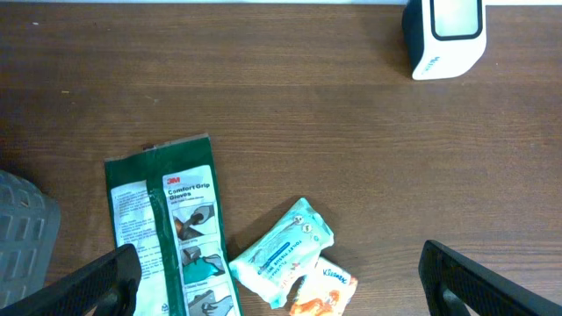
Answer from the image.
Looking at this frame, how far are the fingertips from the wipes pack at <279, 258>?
23.7 cm away.
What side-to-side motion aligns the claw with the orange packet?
Should be 5.4 cm to the right.
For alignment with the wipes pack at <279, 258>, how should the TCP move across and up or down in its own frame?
It's 0.2 cm to the left and 16.9 cm down in the gripper's frame.
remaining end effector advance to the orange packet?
About 15.8 cm along the axis.
